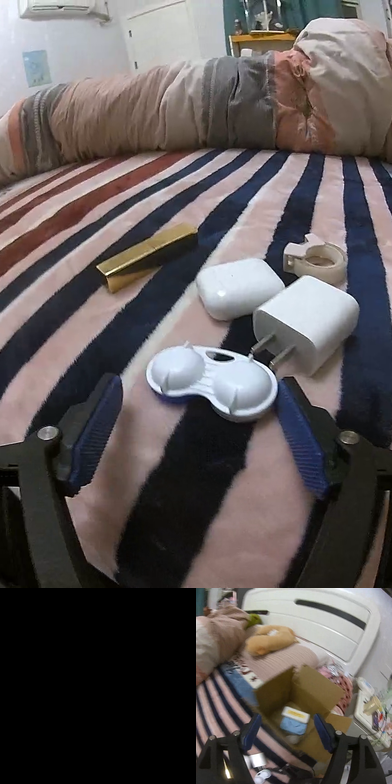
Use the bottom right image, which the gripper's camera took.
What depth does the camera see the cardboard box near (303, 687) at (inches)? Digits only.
11.0
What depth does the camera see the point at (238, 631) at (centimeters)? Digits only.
38.7
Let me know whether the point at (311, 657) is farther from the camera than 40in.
no
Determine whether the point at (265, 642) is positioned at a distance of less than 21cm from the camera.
no
